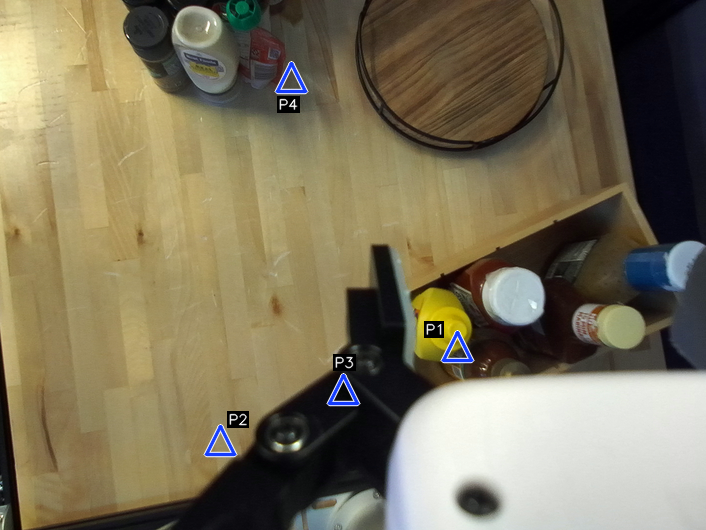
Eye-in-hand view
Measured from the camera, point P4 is 60.6cm away.
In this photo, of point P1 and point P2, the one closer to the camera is point P1.
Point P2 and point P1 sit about 30.0cm from each other.
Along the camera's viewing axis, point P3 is 11.4cm out.
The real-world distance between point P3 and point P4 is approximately 55.7cm.
